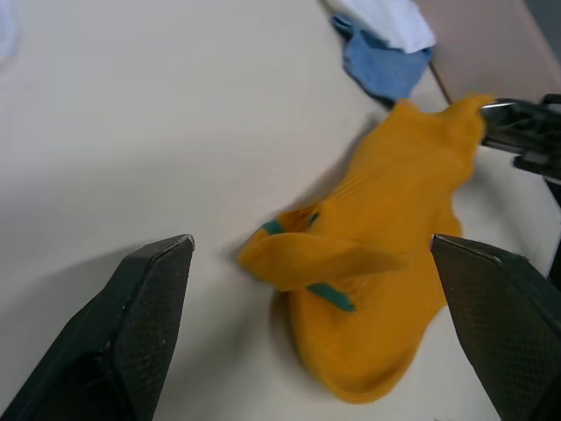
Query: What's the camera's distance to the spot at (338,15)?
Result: 28.8 centimetres
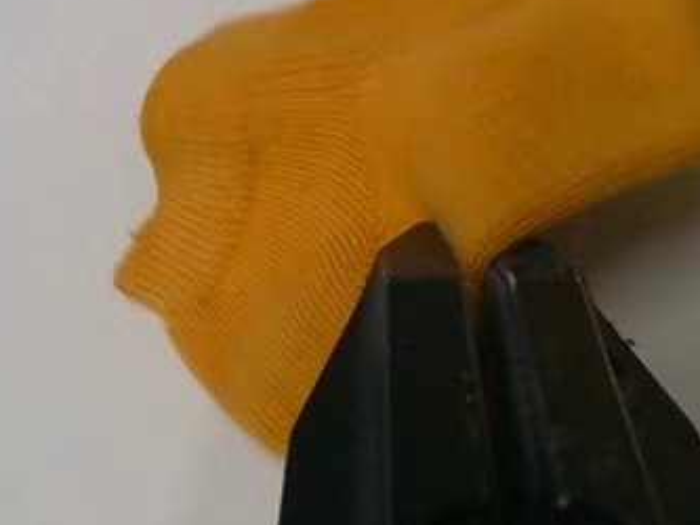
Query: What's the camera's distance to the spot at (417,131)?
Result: 10.2 centimetres
